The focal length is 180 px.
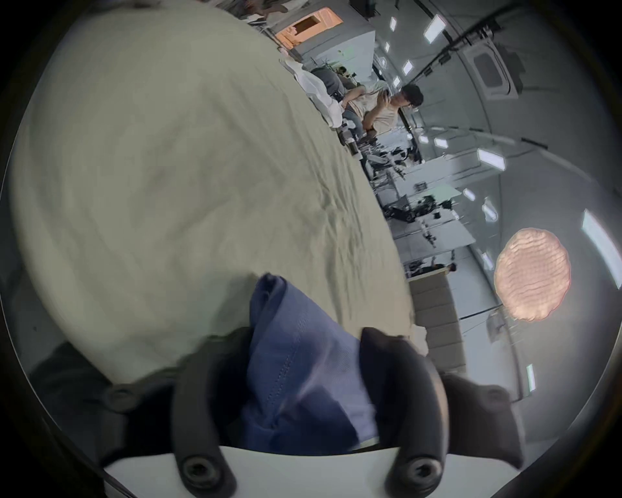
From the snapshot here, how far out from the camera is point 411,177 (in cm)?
522.5

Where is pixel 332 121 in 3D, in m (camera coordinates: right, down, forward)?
(0.076, -0.455, 0.548)

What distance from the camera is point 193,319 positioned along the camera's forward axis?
80 millimetres

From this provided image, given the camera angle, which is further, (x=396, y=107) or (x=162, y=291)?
(x=396, y=107)

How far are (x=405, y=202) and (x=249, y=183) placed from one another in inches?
158.74

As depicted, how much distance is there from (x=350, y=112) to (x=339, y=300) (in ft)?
4.498

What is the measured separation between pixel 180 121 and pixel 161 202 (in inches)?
2.89

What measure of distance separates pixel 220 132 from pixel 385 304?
1.626ft

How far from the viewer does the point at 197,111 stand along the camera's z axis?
0.350ft

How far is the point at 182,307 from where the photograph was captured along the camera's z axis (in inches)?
3.01

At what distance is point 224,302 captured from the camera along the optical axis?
0.099 meters

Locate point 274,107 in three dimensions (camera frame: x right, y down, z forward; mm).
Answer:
(-59, -224, 231)

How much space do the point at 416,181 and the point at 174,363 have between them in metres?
6.693

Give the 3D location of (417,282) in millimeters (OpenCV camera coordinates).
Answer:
(906, 286, 1388)

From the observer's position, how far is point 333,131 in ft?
1.932

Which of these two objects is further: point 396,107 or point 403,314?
point 396,107

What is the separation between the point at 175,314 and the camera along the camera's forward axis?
0.071 meters

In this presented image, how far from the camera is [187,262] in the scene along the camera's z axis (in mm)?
86

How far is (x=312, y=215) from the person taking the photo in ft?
0.740

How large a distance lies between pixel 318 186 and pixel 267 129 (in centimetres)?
11.8

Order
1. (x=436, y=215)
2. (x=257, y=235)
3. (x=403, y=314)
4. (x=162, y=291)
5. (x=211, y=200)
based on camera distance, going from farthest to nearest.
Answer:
(x=436, y=215)
(x=403, y=314)
(x=257, y=235)
(x=211, y=200)
(x=162, y=291)

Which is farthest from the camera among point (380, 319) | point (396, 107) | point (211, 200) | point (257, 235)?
point (396, 107)

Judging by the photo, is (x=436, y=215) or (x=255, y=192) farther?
(x=436, y=215)
